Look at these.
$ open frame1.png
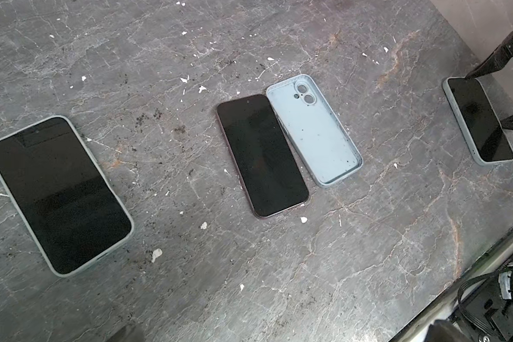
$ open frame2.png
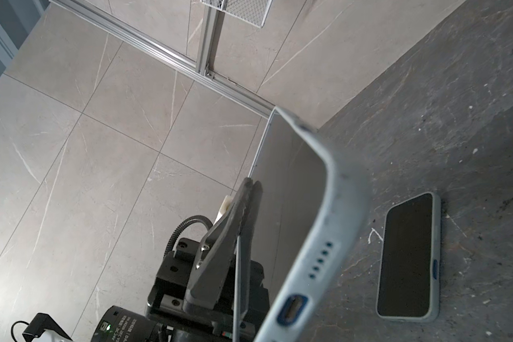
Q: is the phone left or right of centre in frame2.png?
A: right
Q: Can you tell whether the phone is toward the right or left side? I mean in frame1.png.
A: left
